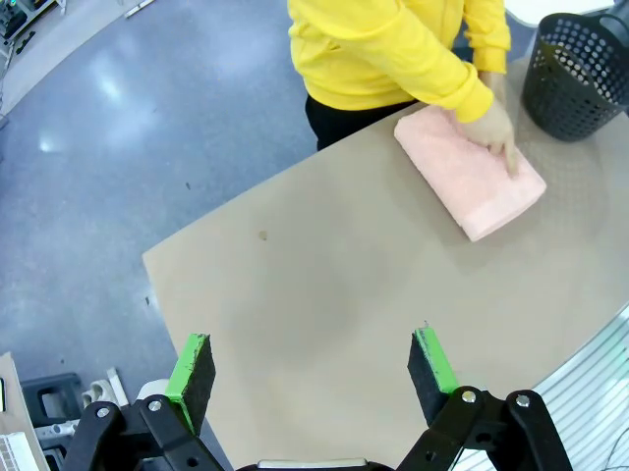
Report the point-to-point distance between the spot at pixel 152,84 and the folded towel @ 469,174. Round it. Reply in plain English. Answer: It comes to 85 inches.
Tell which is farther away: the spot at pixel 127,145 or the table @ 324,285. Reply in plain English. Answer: The spot at pixel 127,145 is more distant.
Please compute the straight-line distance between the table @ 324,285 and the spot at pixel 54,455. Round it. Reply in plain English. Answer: I get 79 inches.
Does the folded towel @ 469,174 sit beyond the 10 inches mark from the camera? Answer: Yes.
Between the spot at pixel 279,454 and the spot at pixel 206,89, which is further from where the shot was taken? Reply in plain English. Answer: The spot at pixel 206,89.
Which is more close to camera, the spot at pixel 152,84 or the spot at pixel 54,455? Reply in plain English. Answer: Going with the spot at pixel 54,455.
